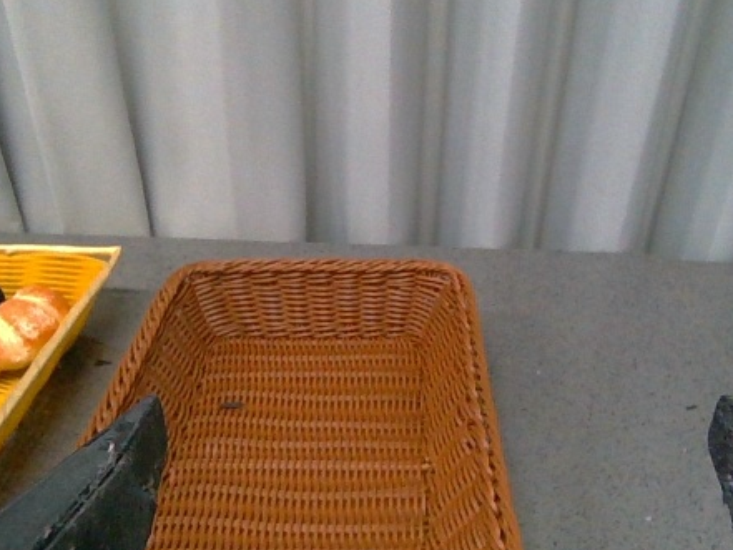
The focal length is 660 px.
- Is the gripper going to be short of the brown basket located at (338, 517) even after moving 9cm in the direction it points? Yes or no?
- Yes.
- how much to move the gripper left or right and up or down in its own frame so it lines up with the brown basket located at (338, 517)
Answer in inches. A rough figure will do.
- 1in to the left and 10in down.
